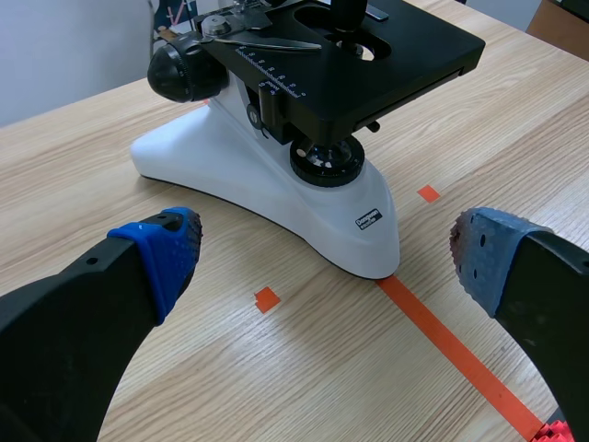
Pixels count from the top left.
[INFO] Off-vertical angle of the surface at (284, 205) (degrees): 9 deg
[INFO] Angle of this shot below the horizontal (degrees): 53 deg
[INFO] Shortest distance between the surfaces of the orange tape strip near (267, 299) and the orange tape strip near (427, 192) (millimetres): 200 millimetres
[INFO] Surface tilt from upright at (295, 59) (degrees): 87 deg
